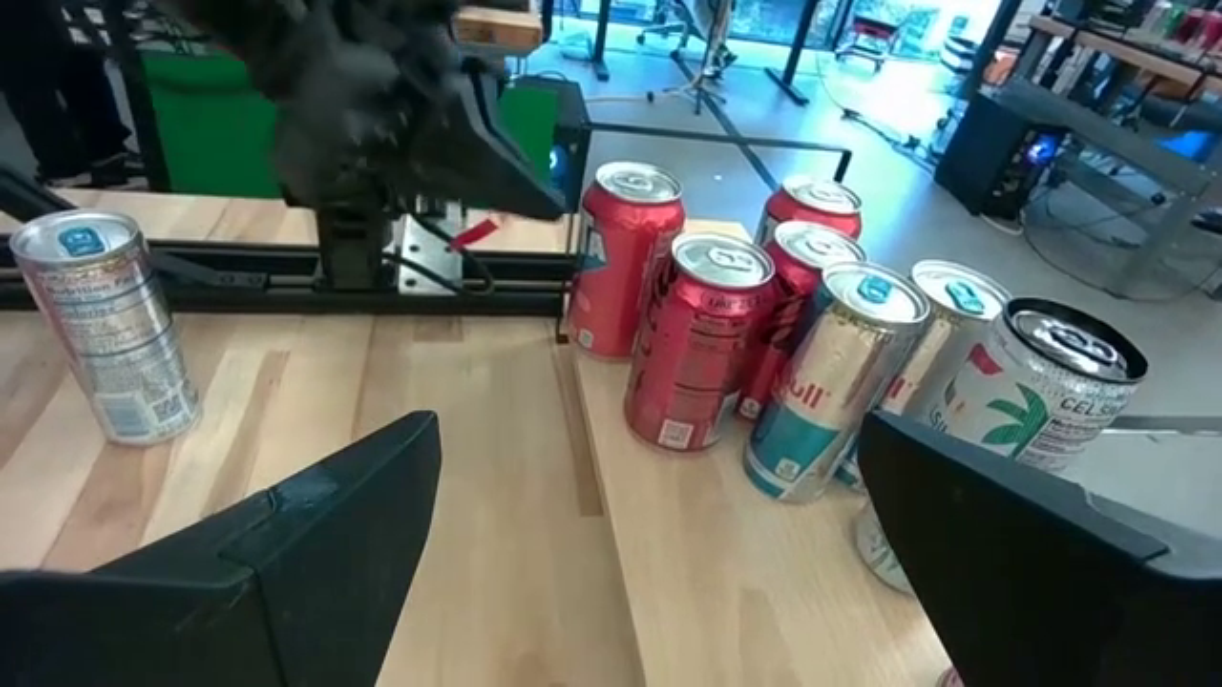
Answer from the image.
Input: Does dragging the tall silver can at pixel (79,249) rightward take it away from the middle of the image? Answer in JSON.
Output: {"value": "no"}
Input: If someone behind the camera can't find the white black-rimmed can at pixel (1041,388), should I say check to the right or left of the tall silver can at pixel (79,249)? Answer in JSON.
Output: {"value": "right"}
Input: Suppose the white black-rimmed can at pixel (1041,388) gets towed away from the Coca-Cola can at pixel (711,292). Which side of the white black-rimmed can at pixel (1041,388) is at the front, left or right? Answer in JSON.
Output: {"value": "right"}
